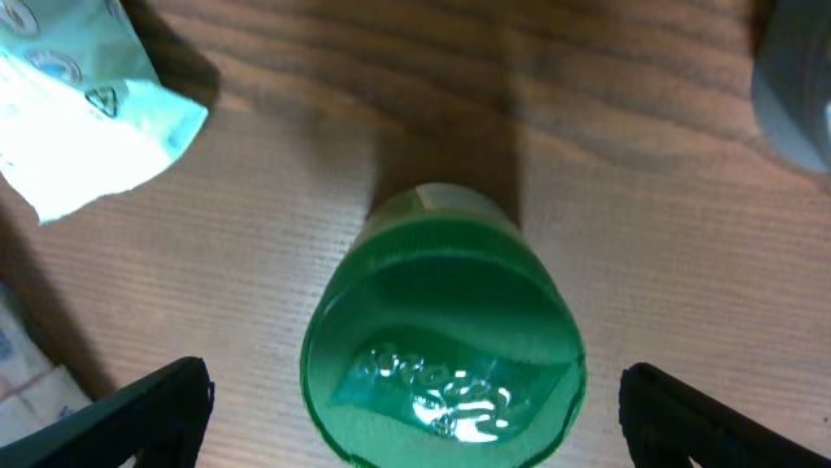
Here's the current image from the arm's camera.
Is the gap between the fingertips and the pale green packet smaller than 0.05 meters?

No.

Measure the sideways offset of the green-lidded jar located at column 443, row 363 from the jaws.

Right: 0.007 meters.

How far above or below the gripper's pointing line is the green-lidded jar in the wrist camera image?

Up: 0.005 meters.

